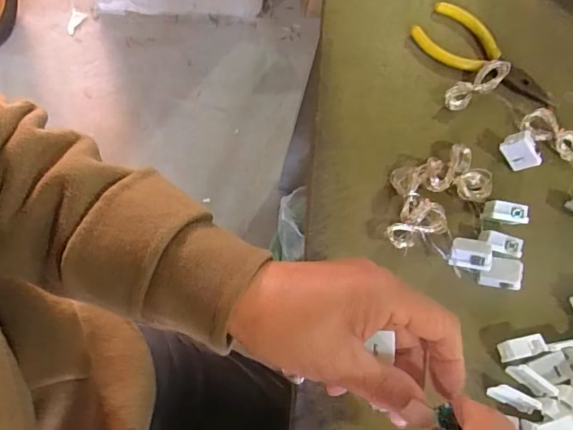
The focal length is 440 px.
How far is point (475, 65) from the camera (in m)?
0.357
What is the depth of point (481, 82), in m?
0.346
